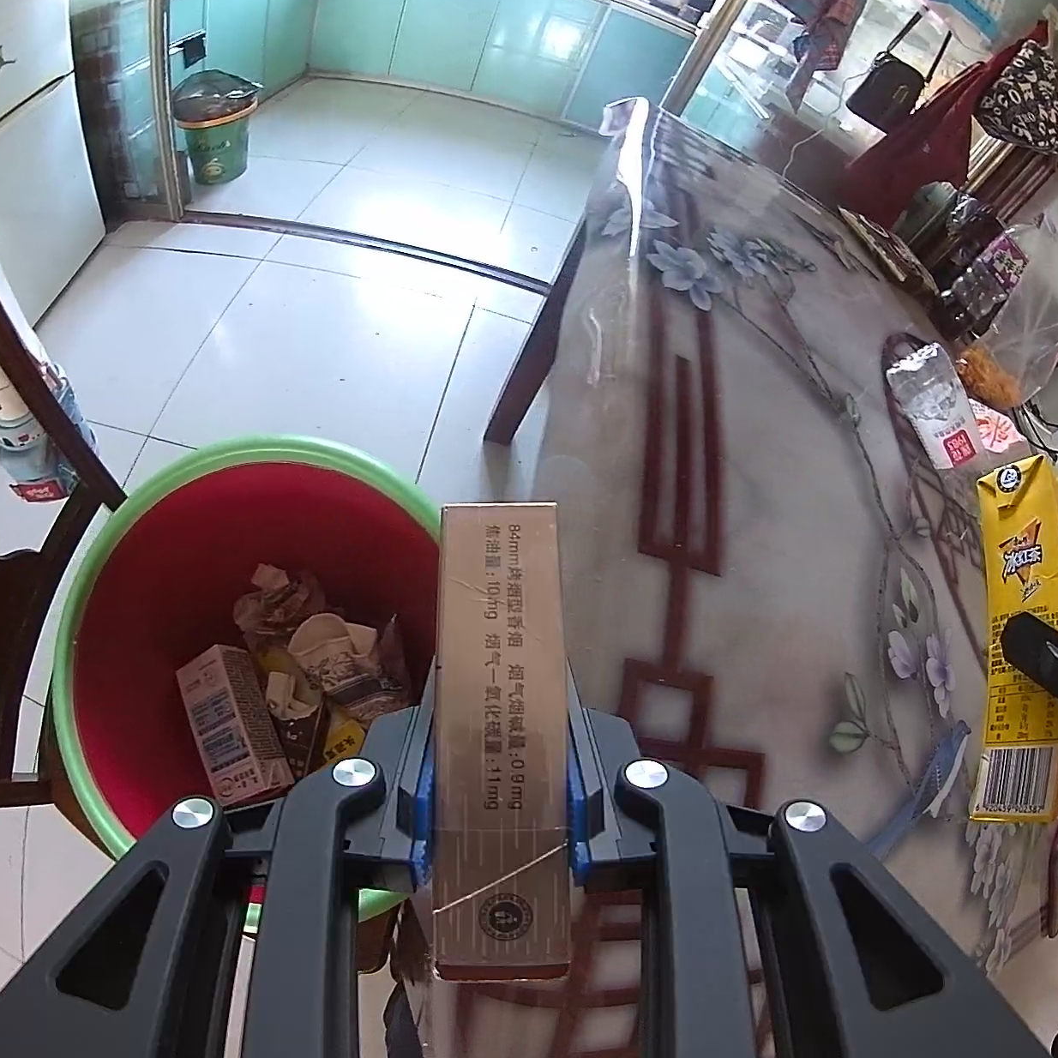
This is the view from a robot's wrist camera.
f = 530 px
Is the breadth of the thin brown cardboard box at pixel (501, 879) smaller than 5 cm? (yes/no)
yes
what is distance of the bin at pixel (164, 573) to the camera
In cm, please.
27.4 cm
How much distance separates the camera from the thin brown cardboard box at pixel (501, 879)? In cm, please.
7.7 cm
